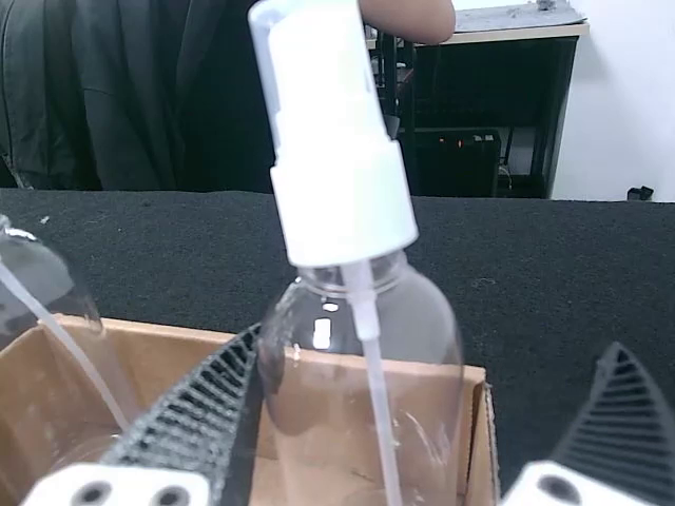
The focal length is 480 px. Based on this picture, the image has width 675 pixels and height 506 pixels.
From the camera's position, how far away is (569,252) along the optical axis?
0.829 feet

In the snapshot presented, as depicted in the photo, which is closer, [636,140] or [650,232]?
[650,232]

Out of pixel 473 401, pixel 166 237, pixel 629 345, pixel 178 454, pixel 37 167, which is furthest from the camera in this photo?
pixel 37 167

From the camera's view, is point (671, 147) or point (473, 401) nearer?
point (473, 401)

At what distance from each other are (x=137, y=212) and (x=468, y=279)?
0.237 metres

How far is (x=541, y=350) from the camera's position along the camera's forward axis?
0.655 ft

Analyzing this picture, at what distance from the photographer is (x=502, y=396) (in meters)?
0.183

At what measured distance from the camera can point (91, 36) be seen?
0.484 metres

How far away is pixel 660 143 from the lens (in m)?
1.430

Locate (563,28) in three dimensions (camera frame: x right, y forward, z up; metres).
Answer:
(0.646, 1.336, 0.610)

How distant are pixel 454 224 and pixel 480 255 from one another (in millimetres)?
35

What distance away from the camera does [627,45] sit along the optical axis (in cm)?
137.1

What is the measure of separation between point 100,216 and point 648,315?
33.8 centimetres

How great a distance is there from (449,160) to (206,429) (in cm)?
158.6

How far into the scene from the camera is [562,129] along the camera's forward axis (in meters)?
1.530

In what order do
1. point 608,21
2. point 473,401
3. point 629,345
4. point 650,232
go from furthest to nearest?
point 608,21 → point 650,232 → point 629,345 → point 473,401

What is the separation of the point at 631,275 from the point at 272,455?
0.187 m

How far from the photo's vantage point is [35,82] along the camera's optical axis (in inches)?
20.14

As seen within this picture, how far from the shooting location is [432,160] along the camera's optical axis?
5.264 feet

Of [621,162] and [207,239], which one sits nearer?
[207,239]

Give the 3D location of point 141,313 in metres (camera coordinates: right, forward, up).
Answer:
(-0.098, 0.247, -0.034)

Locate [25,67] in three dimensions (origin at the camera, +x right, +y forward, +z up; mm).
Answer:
(-323, 506, 190)

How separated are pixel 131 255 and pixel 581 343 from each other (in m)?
0.249
